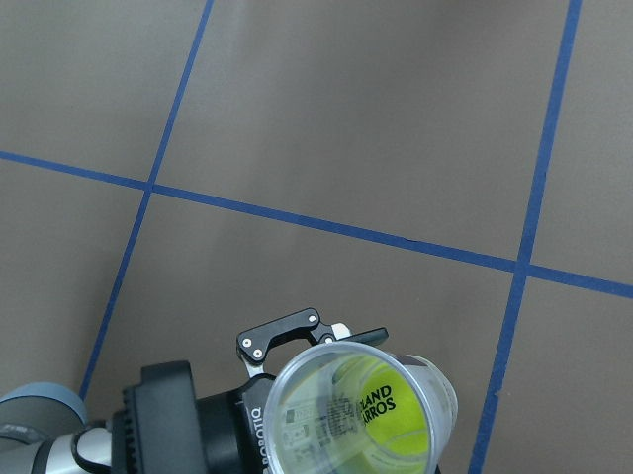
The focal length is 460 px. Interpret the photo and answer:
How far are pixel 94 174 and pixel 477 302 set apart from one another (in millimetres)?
464

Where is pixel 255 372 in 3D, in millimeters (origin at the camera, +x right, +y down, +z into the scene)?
(-38, 87, 287)

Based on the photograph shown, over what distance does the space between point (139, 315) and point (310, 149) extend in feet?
0.841

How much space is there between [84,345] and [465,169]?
446mm

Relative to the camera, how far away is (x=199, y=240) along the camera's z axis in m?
0.489

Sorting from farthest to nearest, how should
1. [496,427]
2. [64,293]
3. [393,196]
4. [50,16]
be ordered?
[50,16], [64,293], [393,196], [496,427]

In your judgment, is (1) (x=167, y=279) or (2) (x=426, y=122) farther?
(1) (x=167, y=279)

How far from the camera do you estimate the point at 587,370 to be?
0.348 m

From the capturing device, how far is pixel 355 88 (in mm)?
462

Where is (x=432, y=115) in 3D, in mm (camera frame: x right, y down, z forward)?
(109, -113, 429)

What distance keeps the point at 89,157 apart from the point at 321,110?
1.000 feet

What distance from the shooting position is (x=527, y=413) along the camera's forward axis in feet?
1.167

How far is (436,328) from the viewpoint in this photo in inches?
15.39

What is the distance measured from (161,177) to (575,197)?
419mm

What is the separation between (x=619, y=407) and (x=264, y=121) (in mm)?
406

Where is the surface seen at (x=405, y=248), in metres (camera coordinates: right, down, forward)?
(0.080, 0.012, 0.414)

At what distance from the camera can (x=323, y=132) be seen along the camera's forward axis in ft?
1.523

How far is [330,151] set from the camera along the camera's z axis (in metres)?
0.457

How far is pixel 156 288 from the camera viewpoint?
19.46 inches

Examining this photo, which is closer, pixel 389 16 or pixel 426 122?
pixel 426 122

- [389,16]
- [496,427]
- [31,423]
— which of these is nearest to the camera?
[31,423]

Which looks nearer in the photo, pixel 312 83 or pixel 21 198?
pixel 312 83

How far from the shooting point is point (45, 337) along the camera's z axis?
53.4 cm
